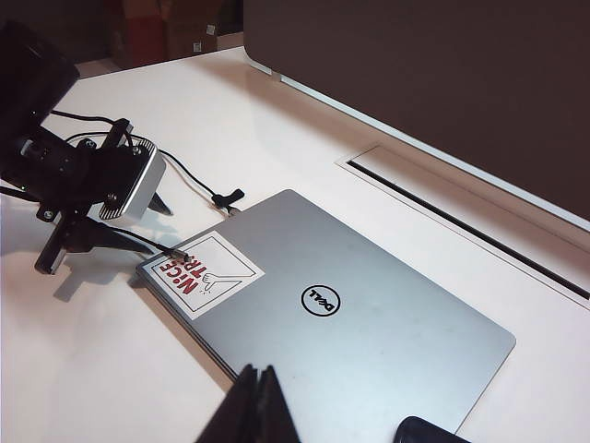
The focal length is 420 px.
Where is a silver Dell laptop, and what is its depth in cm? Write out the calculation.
Pixel: (332, 313)
Opposite edges: (186, 241), (460, 422)
Size in the image = sqrt((460 - 186)**2 + (422 - 241)**2) = 328 px
Physical size ~ 32.0 cm
Depth = focal length * physical size / size in the image = 420 * 32.0 / 328 = 41.0 cm
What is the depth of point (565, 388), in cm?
39.8
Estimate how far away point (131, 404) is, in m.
0.346
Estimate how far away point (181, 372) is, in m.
0.373
